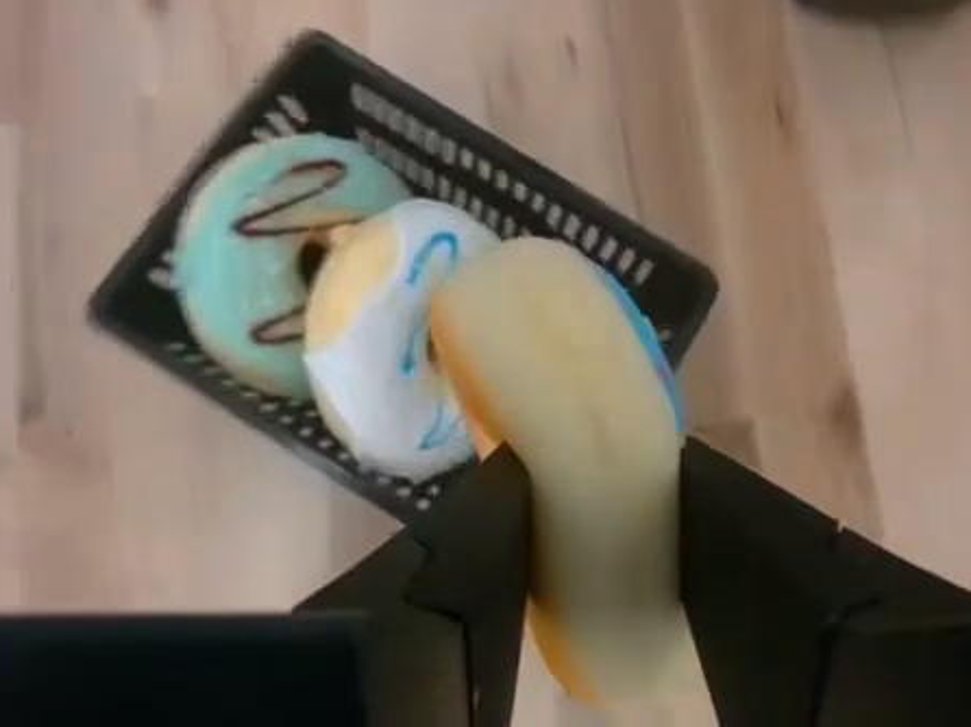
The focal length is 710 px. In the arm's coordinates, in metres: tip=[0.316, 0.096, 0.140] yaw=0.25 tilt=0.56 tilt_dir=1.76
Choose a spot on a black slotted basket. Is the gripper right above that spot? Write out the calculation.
Black slotted basket: at (325, 92)
Where the gripper would land: (605, 464)
Gap right in the image ~ -0.075 m
Gap up in the image ~ 0.121 m
Image right, in the arm's axes = (cos(yaw), sin(yaw)) = (cos(0.25), sin(0.25)) = (0.969, 0.247)
Image up, in the arm's axes = (-sin(yaw), cos(yaw)) = (-0.247, 0.969)
Move = gap right * image right + gap up * image up = -0.075 * (0.969, 0.247) + 0.121 * (-0.247, 0.969) = (-0.103, 0.099) m
Target = tip + move = (0.316, 0.096) + (-0.103, 0.099) = (0.213, 0.195) m
Distance to move = sqrt((-0.103)**2 + 0.099**2) = 0.143 m
Lined up (within 0.02 m)? 0.143 >= 0.02, so no
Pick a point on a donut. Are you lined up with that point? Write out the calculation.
Donut: at (297, 186)
Where the gripper would land: (605, 464)
Gap right in the image ~ -0.079 m
Gap up in the image ~ 0.086 m
Image right, in the arm's axes = (cos(yaw), sin(yaw)) = (cos(0.25), sin(0.25)) = (0.969, 0.247)
Image up, in the arm's axes = (-sin(yaw), cos(yaw)) = (-0.247, 0.969)
Move = gap right * image right + gap up * image up = -0.079 * (0.969, 0.247) + 0.086 * (-0.247, 0.969) = (-0.098, 0.064) m
Target = tip + move = (0.316, 0.096) + (-0.098, 0.064) = (0.218, 0.160) m
Distance to move = sqrt((-0.098)**2 + 0.064**2) = 0.117 m
Lined up (within 0.02 m)? 0.117 >= 0.02, so no
